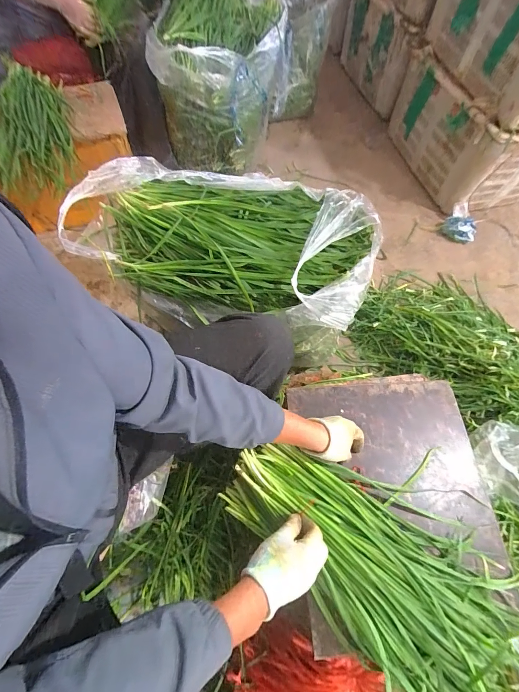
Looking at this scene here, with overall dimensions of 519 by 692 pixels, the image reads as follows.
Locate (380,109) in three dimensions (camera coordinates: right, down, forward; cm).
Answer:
(66.9, -130.8, 176.7)

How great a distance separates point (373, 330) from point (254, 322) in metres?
0.676

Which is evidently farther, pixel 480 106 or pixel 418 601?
pixel 480 106

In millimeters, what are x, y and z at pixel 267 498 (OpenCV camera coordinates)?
(14, 254, 534)

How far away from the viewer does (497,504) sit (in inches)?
29.84

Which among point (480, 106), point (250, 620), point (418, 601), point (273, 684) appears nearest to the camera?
point (250, 620)

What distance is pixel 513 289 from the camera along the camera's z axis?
4.041 ft

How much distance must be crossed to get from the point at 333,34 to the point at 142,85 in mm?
1447

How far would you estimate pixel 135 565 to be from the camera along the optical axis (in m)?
0.745

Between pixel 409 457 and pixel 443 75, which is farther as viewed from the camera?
pixel 443 75

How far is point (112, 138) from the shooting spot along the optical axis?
95.0 cm

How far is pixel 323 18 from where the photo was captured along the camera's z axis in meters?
1.615

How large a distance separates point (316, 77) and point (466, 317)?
1.526m

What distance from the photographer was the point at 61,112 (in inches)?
36.89

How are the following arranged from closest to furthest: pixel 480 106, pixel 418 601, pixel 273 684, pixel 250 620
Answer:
1. pixel 250 620
2. pixel 418 601
3. pixel 273 684
4. pixel 480 106

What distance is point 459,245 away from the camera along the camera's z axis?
133.3cm

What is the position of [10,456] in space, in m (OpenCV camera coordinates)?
(-0.138, 0.061, 0.177)

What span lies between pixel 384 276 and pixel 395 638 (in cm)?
108.5

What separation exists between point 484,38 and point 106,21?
1.277 m

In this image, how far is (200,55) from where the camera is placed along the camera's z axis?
0.895 meters

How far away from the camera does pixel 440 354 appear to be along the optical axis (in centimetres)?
93.2

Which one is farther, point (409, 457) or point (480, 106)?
point (480, 106)

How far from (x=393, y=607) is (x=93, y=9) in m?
1.667
